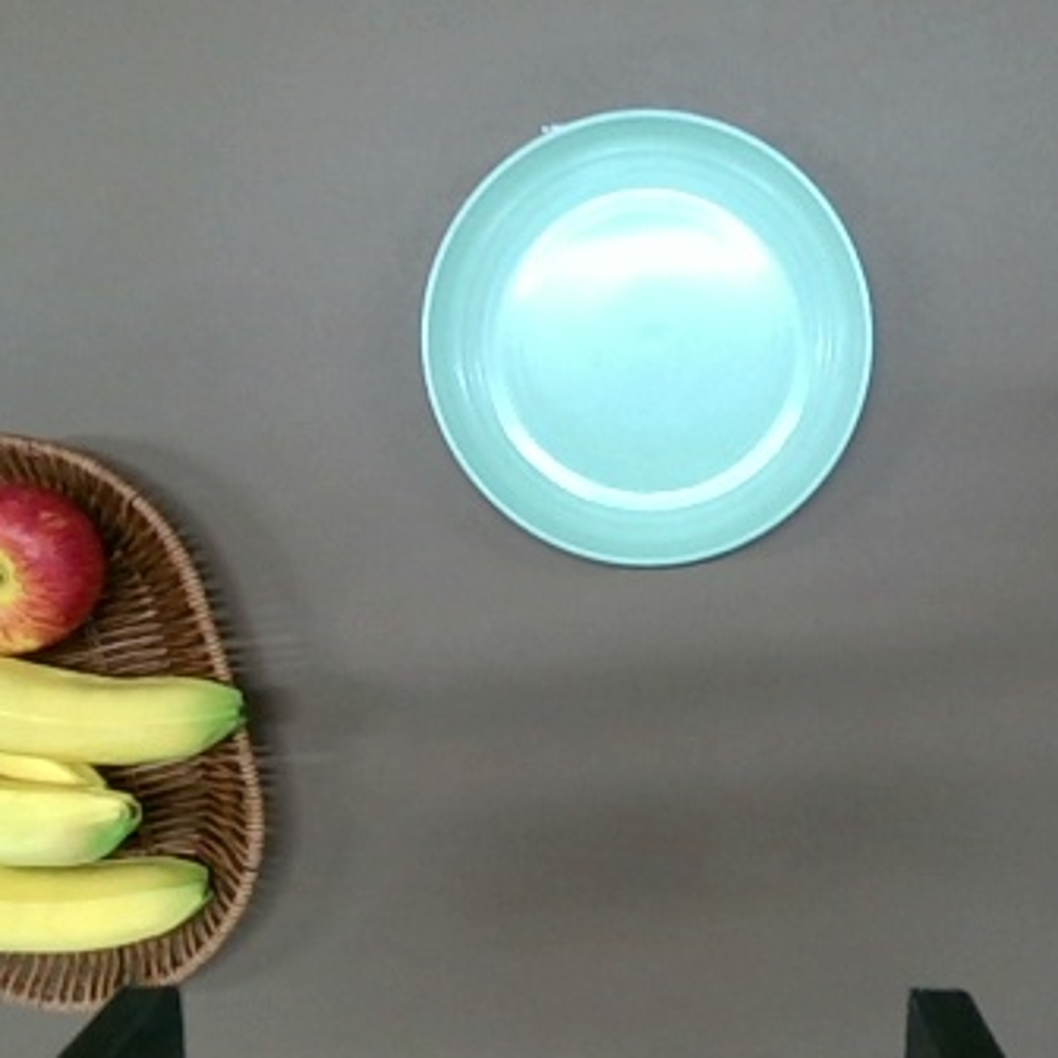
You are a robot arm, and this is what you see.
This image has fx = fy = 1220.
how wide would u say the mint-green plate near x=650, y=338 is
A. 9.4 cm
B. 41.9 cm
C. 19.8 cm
C
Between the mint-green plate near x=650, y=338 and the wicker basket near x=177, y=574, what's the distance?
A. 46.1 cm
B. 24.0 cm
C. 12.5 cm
B
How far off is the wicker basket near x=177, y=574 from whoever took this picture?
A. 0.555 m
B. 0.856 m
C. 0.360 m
A
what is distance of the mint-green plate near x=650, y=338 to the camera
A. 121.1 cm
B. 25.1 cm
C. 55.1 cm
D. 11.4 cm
C
